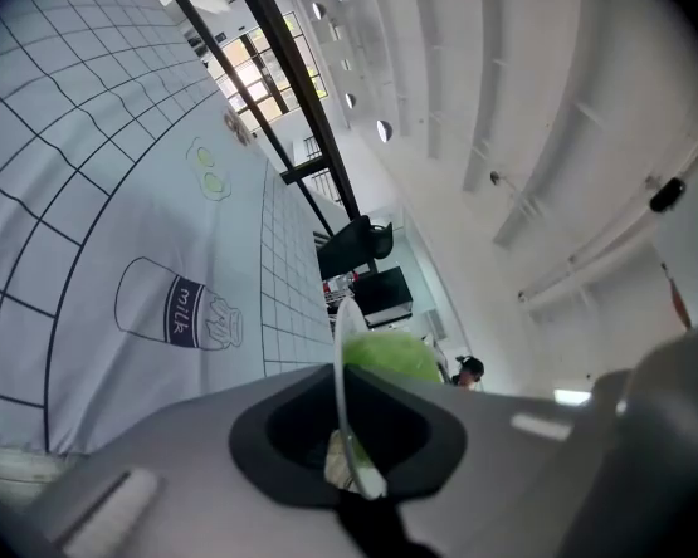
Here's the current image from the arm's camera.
Check whether the distance from the camera to the spot at <435, 207> is below 280cm.
(a) No
(b) Yes
Answer: (a)
In terms of distance from the camera, does the spot at <267, 336> exceed the spot at <332, 101>?
(a) No
(b) Yes
Answer: (a)
Depth estimate for the spot at <376, 231>, please.
(a) 112cm
(b) 63cm
(c) 35cm
Answer: (a)
Looking at this photo, what's the depth of the spot at <386, 106>?
(a) 190cm
(b) 406cm
Answer: (b)
the depth at the spot at <411, 172>?
(a) 621cm
(b) 281cm
(c) 922cm
(d) 418cm
Answer: (d)
the camera and the spot at <428, 225> less than 200cm apart?
(a) No
(b) Yes
Answer: (a)
